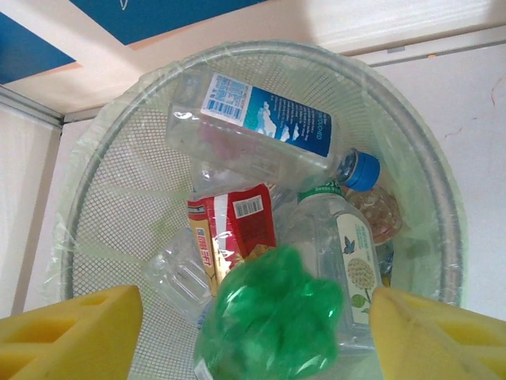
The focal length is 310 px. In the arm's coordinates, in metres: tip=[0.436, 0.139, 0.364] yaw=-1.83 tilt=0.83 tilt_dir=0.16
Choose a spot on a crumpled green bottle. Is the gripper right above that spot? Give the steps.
Crumpled green bottle: at (273, 317)
Spot straight below the gripper: (303, 293)
Offset right in the picture ~ -0.012 m
Offset up in the picture ~ -0.009 m
Picture right, in the arm's axes = (cos(yaw), sin(yaw)) = (cos(-1.83), sin(-1.83)) = (-0.256, -0.967)
Picture up, in the arm's axes = (-sin(yaw), cos(yaw)) = (0.967, -0.256)
Move = offset right * picture right + offset up * picture up = -0.012 * (-0.256, -0.967) + (-0.009) * (0.967, -0.256) = (-0.006, 0.014) m
New position = tip + move = (0.436, 0.139) + (-0.006, 0.014) = (0.430, 0.153) m
Length of the move = sqrt((-0.006)**2 + 0.014**2) = 0.015 m
Lined up (within 0.02 m)? 0.015 < 0.02, so yes
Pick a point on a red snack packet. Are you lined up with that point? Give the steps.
Red snack packet: at (233, 226)
Spot straight below the gripper: (303, 293)
Offset right in the picture ~ -0.058 m
Offset up in the picture ~ 0.040 m
Picture right, in the arm's axes = (cos(yaw), sin(yaw)) = (cos(-1.83), sin(-1.83)) = (-0.256, -0.967)
Picture up, in the arm's axes = (-sin(yaw), cos(yaw)) = (0.967, -0.256)
Move = offset right * picture right + offset up * picture up = -0.058 * (-0.256, -0.967) + 0.040 * (0.967, -0.256) = (0.054, 0.046) m
New position = tip + move = (0.436, 0.139) + (0.054, 0.046) = (0.490, 0.185) m
Length of the move = sqrt(0.054**2 + 0.046**2) = 0.071 m
Lined up (within 0.02 m)? 0.071 >= 0.02, so no
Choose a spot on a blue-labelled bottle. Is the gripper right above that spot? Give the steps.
Blue-labelled bottle: at (269, 123)
Spot straight below the gripper: (303, 293)
Offset right in the picture ~ -0.025 m
Offset up in the picture ~ 0.101 m
Picture right, in the arm's axes = (cos(yaw), sin(yaw)) = (cos(-1.83), sin(-1.83)) = (-0.256, -0.967)
Picture up, in the arm's axes = (-sin(yaw), cos(yaw)) = (0.967, -0.256)
Move = offset right * picture right + offset up * picture up = -0.025 * (-0.256, -0.967) + 0.101 * (0.967, -0.256) = (0.104, -0.002) m
New position = tip + move = (0.436, 0.139) + (0.104, -0.002) = (0.540, 0.137) m
Length of the move = sqrt(0.104**2 + (-0.002)**2) = 0.104 m
Lined up (within 0.02 m)? 0.104 >= 0.02, so no
